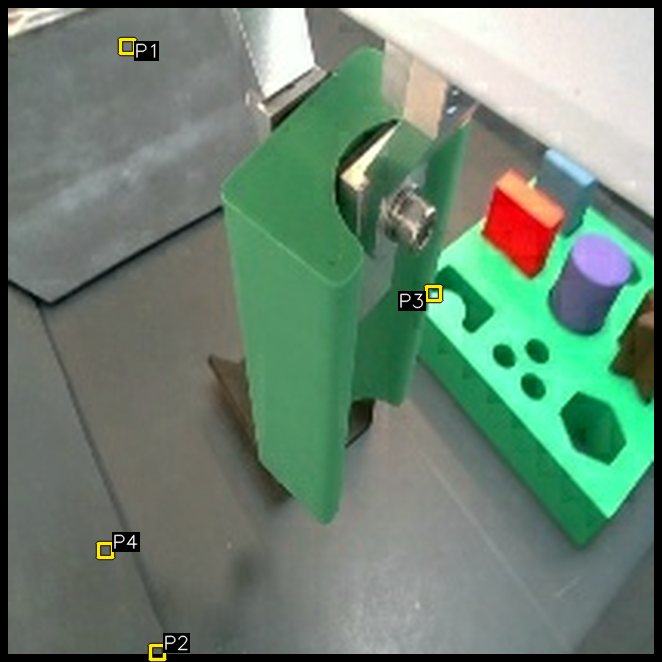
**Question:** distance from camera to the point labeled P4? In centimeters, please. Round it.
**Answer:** 36 cm

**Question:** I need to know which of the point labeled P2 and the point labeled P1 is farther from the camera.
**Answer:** the point labeled P1

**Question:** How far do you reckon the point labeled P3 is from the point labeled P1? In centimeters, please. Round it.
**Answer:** 41 cm

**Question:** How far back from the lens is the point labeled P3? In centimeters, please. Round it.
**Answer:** 48 cm

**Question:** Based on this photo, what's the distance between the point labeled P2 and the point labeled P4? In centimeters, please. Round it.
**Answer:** 7 cm

